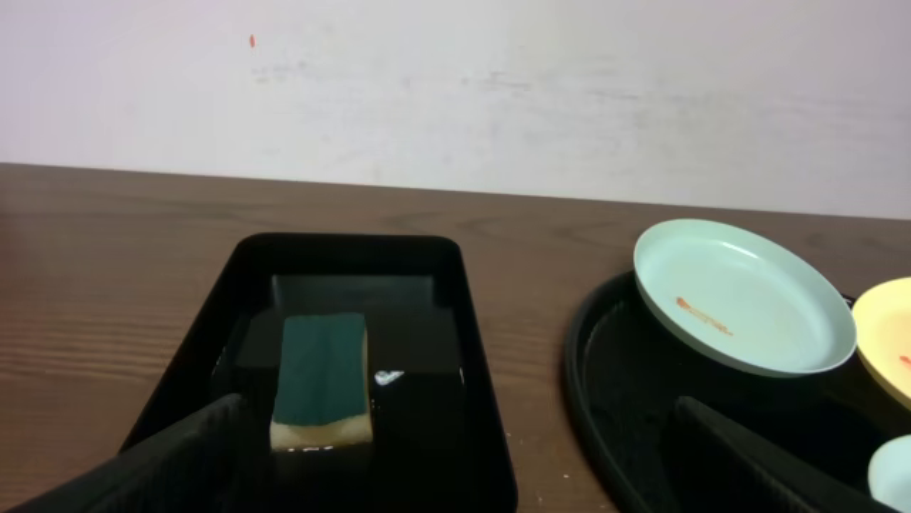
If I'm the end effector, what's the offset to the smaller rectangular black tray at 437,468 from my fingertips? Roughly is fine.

left: 1 cm, down: 16 cm and forward: 12 cm

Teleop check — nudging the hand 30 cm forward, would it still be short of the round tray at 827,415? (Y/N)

N

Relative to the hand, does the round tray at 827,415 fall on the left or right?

right

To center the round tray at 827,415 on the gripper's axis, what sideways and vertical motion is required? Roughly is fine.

right: 26 cm and down: 17 cm

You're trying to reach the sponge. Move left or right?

left

